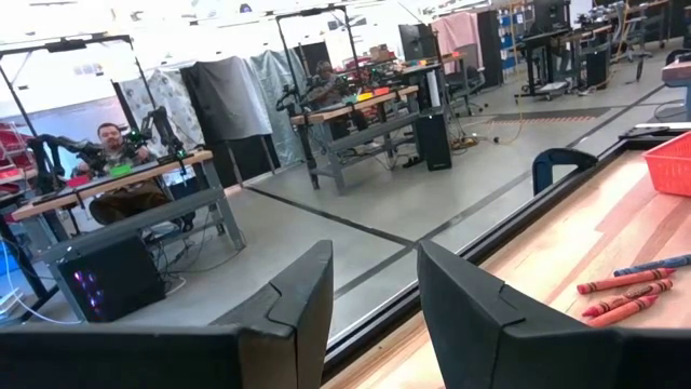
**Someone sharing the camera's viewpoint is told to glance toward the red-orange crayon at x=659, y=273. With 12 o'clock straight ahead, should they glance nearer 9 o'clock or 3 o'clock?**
3 o'clock

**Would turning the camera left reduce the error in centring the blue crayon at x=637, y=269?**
no

